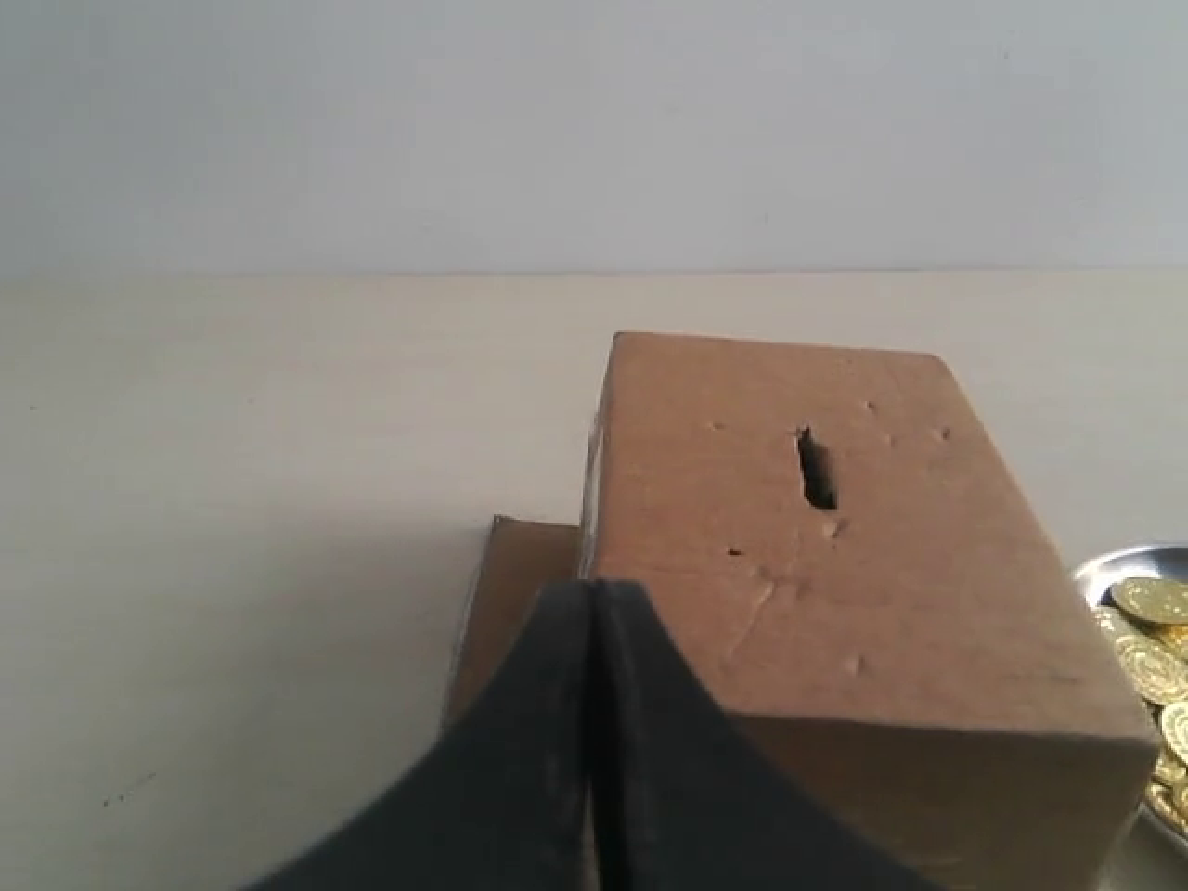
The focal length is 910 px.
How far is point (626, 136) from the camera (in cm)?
64.2
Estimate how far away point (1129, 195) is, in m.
0.706
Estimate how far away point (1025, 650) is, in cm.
23.1
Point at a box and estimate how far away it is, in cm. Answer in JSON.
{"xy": [854, 537], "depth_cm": 26.7}
